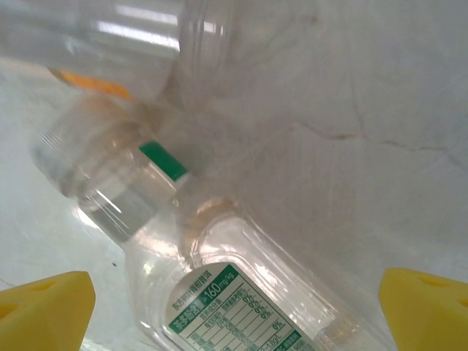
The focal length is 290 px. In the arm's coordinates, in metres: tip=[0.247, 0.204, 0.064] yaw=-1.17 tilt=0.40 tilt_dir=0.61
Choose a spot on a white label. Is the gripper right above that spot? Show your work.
White label: at (218, 311)
Where the gripper would land: (243, 239)
Gap right in the image ≈ -0.014 m
Gap up in the image ≈ -0.040 m
Image right, in the arm's axes = (cos(yaw), sin(yaw)) = (cos(-1.17), sin(-1.17)) = (0.390, -0.921)
Image up, in the arm's axes = (-sin(yaw), cos(yaw)) = (0.921, 0.390)
Move = gap right * image right + gap up * image up = -0.014 * (0.390, -0.921) + (-0.040) * (0.921, 0.390) = (-0.042, -0.003) m
Goal = tip + move = (0.247, 0.204) + (-0.042, -0.003) = (0.205, 0.201) m
Distance to move = sqrt((-0.042)^2 + (-0.003)^2) = 0.042 m
Lined up (within 0.02 m)? 0.042 >= 0.02, so no
